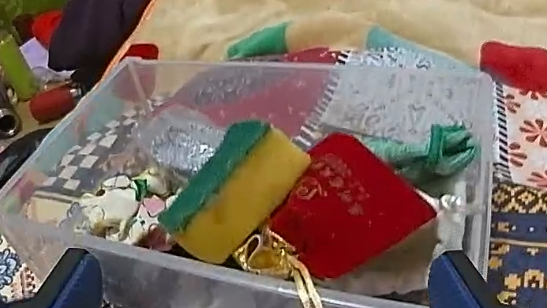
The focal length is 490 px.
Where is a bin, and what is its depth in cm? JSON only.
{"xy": [135, 265], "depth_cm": 21.1}
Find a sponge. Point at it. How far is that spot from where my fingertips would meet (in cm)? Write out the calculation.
Where the fingertips would meet: pixel (266, 268), depth ~ 12.9 cm
Sponge: pixel (244, 190), depth ~ 20.7 cm
Forward = object depth - fingertip depth = 20.7 - 12.9 = 7.8 cm
Right of the fingertips ~ -0.9 cm
Down from the fingertips ~ -1.2 cm
Distance = sqrt(forward**2 + right**2 + down**2) = sqrt(7.8**2 + (-0.9)**2 + (-1.2)**2) = 7.9 cm
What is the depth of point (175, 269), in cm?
19.9
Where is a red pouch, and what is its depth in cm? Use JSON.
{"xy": [350, 214], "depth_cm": 20.2}
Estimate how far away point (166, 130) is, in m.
0.288
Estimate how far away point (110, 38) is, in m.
0.850
